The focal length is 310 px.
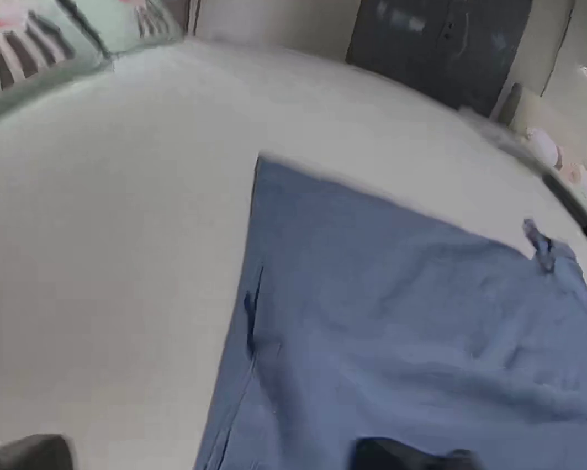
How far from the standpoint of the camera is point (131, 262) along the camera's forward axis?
7.90 inches

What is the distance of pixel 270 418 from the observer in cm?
14.8

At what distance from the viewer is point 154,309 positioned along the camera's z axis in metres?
0.179

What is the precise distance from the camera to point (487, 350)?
0.748 feet

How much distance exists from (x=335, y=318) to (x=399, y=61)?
9.640ft

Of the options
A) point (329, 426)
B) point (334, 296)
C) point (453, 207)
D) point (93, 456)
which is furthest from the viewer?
point (453, 207)

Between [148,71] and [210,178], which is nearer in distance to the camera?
[210,178]

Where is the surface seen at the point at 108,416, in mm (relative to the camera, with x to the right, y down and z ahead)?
(-93, 93, 122)

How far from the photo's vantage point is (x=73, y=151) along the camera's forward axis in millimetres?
294

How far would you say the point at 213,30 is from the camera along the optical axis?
92.71 inches

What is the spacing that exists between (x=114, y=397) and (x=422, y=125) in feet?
2.794

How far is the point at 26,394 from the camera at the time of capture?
11.1 cm

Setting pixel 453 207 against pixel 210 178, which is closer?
pixel 210 178

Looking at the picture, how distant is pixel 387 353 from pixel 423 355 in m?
0.032

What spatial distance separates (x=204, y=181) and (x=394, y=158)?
0.317 meters

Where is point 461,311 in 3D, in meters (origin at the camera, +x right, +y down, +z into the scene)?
(0.152, 0.059, 0.253)

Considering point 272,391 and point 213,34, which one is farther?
point 213,34

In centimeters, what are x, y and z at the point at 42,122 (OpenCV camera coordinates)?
(-34.4, -18.8, 34.2)

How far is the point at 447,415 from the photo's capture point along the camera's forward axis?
17.7 centimetres

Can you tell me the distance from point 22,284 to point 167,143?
0.233 metres

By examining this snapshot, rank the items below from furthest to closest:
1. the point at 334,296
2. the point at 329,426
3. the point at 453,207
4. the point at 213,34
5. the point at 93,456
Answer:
the point at 213,34
the point at 453,207
the point at 334,296
the point at 329,426
the point at 93,456

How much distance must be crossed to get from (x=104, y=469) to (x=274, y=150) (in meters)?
0.362

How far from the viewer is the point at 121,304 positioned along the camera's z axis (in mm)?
174
